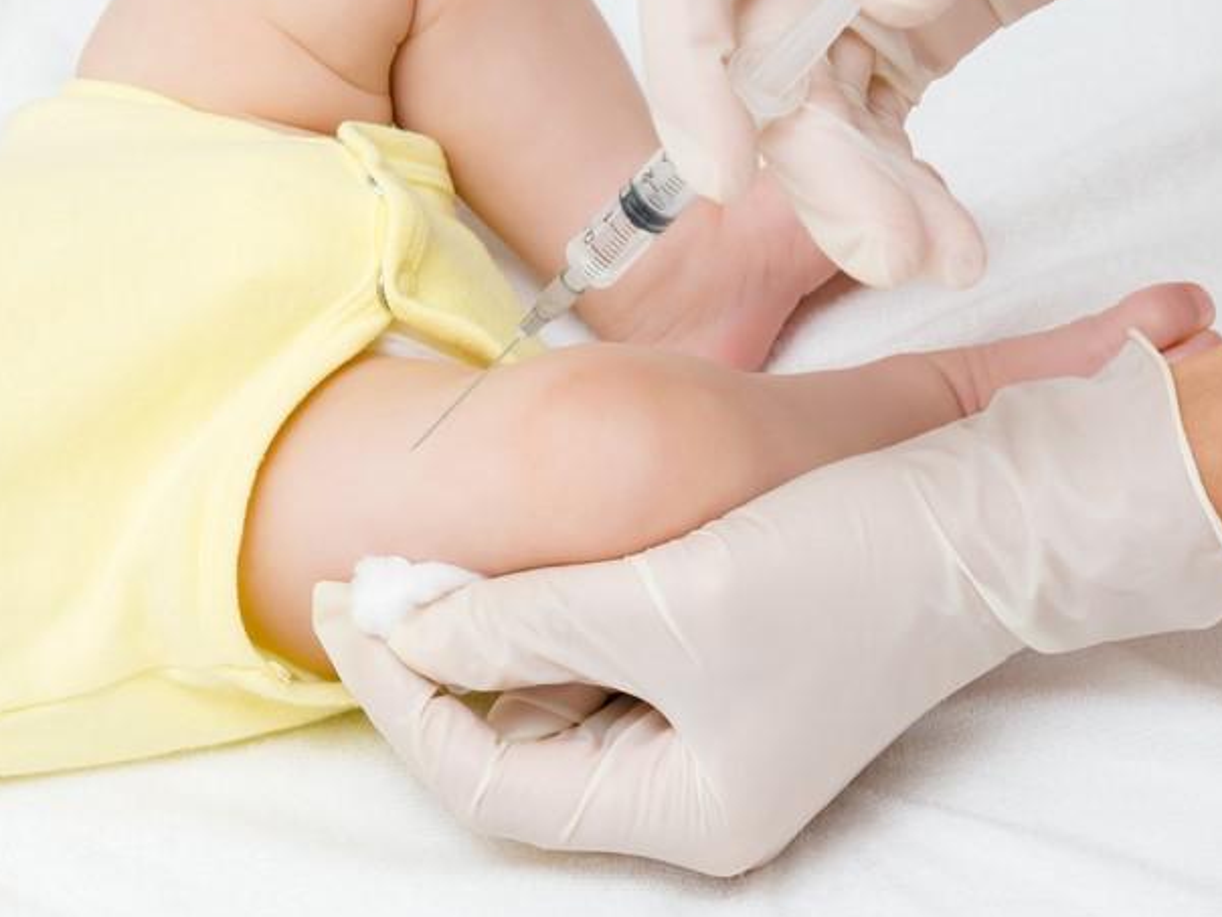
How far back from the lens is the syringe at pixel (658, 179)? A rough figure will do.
76 cm
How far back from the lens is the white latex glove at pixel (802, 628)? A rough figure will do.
75 cm
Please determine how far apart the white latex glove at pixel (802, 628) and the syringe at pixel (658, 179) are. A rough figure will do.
10 cm
